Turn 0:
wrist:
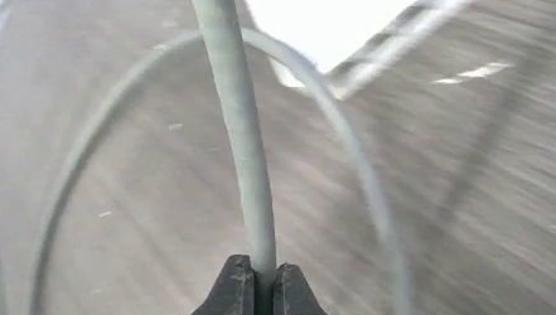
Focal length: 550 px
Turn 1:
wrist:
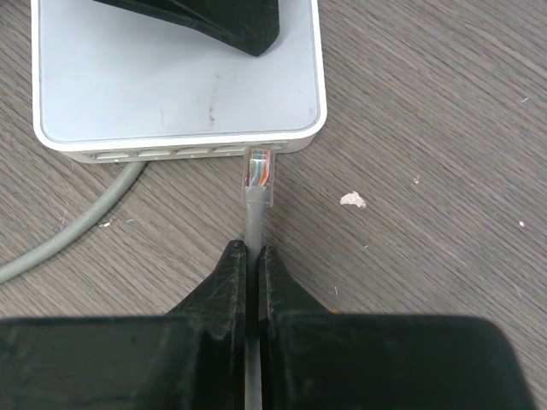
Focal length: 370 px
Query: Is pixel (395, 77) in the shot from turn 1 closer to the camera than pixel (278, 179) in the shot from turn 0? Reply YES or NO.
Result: YES
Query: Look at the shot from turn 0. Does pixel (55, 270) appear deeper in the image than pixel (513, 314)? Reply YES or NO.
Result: YES
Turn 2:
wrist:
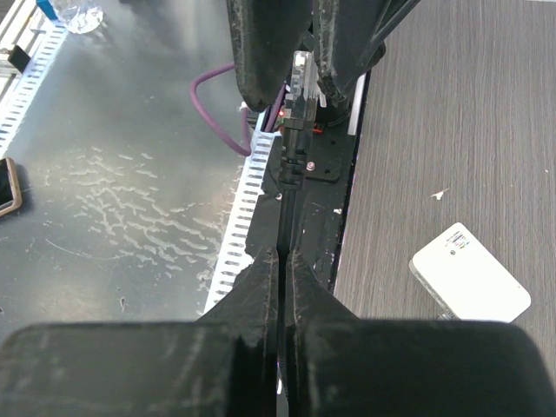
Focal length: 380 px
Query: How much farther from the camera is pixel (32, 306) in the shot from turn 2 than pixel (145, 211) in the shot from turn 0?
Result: 14.1 cm
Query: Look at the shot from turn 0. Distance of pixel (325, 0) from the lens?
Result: 21.1 cm
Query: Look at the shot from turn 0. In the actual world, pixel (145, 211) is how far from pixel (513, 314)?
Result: 19.6 cm
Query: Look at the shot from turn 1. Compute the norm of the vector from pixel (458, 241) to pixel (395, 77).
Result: 7.3 cm
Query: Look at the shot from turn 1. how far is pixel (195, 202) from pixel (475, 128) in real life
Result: 12.1 cm
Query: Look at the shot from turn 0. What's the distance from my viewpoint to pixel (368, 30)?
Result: 19.6 cm
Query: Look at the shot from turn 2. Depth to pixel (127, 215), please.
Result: 46.3 cm
